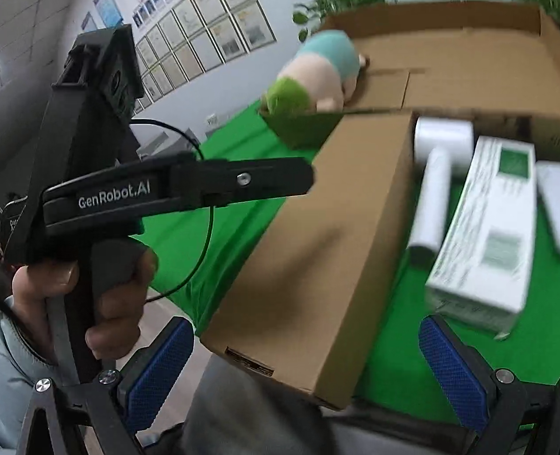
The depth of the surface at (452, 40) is 32.6 cm.
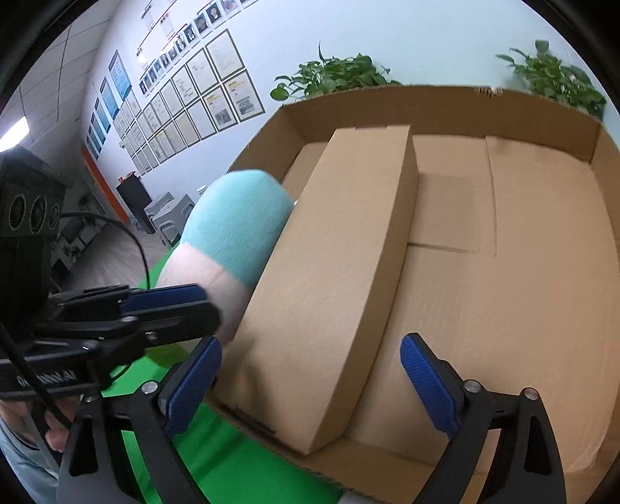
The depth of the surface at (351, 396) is 12.2 cm.
